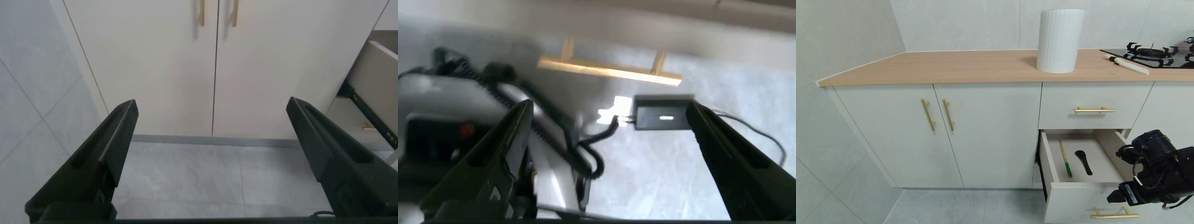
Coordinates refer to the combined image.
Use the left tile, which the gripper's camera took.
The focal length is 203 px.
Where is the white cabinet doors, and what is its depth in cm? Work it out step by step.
Location: (155, 62)
Edge pixels: (91, 67), (214, 67)
Span in the image = 214 - 91 = 123 px
Real span ≈ 40.8 cm
Distance = focal length * real span / span in the image = 203 * 40.8 / 123 = 67.3 cm
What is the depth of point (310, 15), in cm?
53.0
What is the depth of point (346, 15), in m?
0.526
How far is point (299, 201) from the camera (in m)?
0.802
